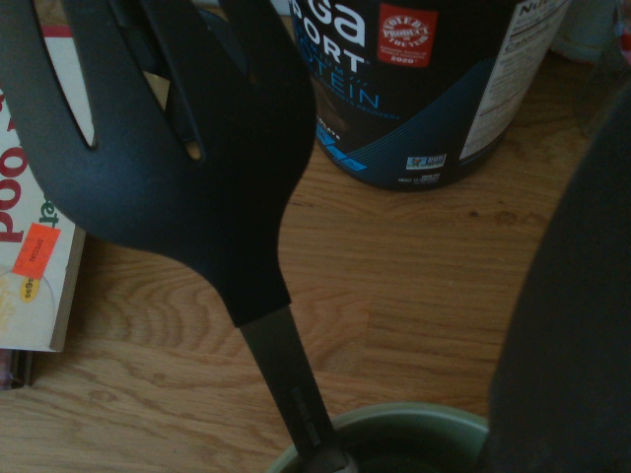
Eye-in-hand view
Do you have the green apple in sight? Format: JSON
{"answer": false}
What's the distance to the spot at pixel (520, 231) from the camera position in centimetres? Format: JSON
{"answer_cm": 36.8}
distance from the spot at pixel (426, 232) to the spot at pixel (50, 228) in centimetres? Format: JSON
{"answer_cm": 22.3}
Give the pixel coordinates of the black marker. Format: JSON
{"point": null}
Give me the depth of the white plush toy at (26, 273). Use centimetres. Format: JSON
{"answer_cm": null}
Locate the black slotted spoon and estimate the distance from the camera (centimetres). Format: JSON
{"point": [178, 159], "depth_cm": 12.9}
